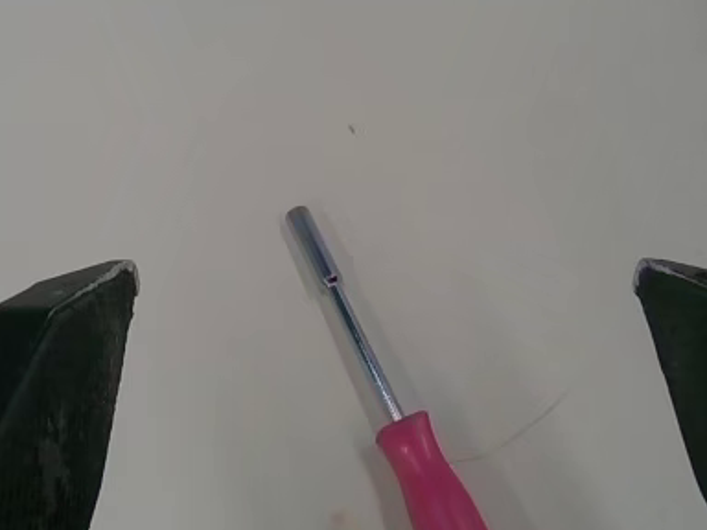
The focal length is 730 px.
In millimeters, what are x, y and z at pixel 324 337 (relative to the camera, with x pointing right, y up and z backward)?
(-10, -25, -258)

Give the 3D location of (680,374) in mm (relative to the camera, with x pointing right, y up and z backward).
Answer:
(42, -14, -96)

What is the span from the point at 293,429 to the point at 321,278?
0.054 metres

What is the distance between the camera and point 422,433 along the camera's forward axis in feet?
0.763

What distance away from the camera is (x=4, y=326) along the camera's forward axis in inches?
2.86

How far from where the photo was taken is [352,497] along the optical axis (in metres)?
0.238

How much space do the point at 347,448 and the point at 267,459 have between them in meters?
0.026

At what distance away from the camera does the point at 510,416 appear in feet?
0.819

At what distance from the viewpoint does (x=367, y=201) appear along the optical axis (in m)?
0.280

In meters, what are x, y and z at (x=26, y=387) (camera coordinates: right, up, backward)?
(-0.030, -0.011, -0.066)

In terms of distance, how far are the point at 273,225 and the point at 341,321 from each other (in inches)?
1.80

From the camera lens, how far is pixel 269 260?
26.8 cm

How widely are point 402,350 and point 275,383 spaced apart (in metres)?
0.046

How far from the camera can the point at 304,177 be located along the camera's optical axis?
283 millimetres

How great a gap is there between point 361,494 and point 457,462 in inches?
1.30

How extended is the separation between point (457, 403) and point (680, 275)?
0.163 m

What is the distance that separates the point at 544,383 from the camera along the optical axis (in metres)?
0.254

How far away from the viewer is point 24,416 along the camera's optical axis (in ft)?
0.215
